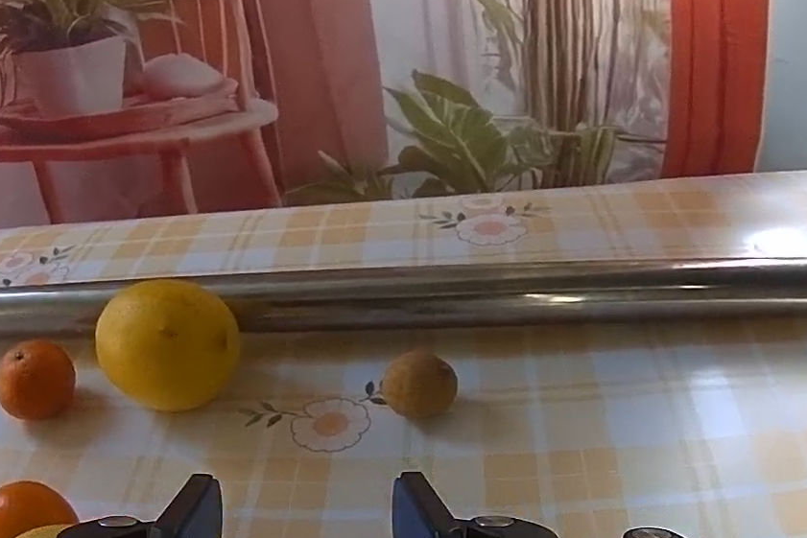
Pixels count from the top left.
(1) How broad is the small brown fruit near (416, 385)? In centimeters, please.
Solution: Approx. 2.8 cm
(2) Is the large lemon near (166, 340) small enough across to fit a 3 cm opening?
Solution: No
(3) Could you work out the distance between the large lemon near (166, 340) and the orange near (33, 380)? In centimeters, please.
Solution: Approx. 7.2 cm
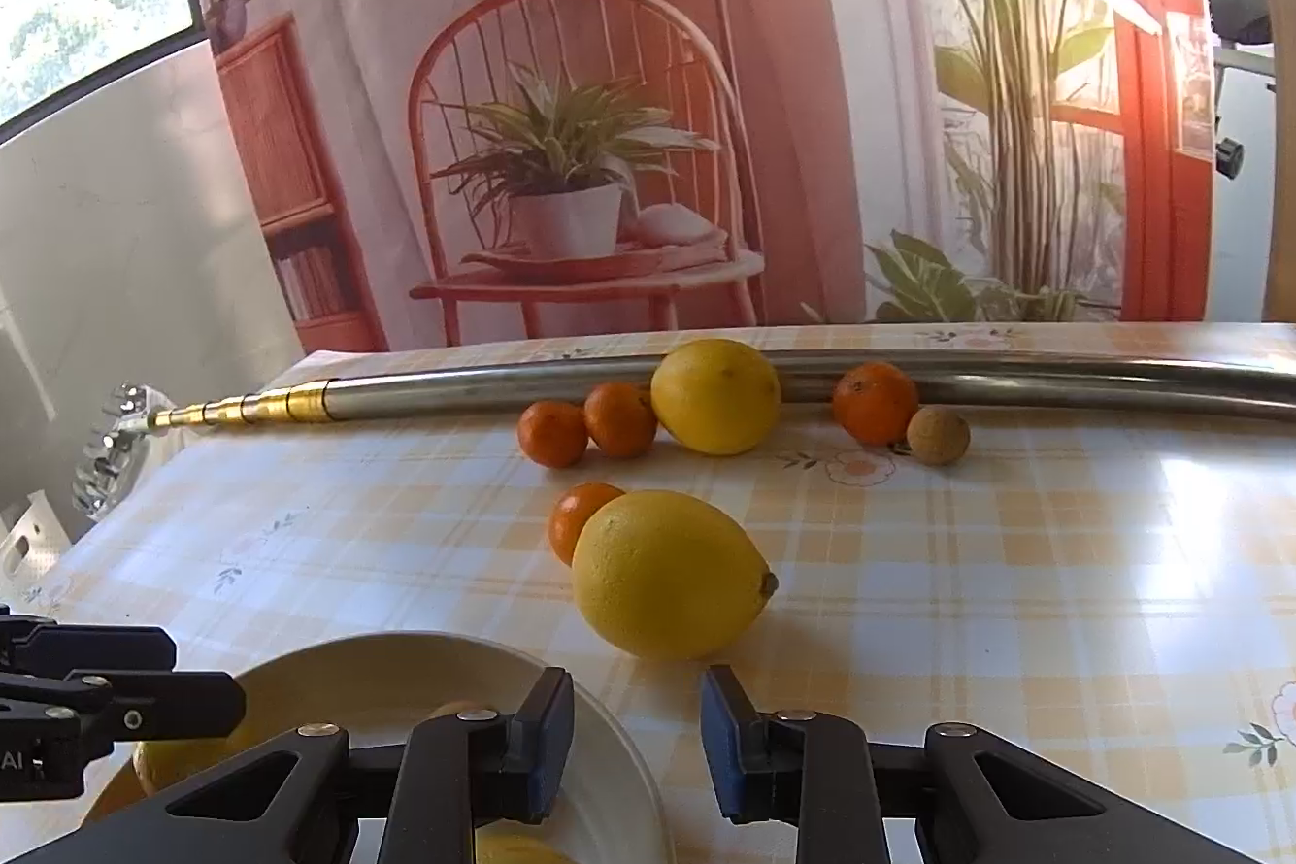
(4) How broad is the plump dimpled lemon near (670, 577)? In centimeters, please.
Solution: Approx. 5.8 cm
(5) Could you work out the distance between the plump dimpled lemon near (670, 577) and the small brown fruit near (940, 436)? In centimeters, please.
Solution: Approx. 15.2 cm
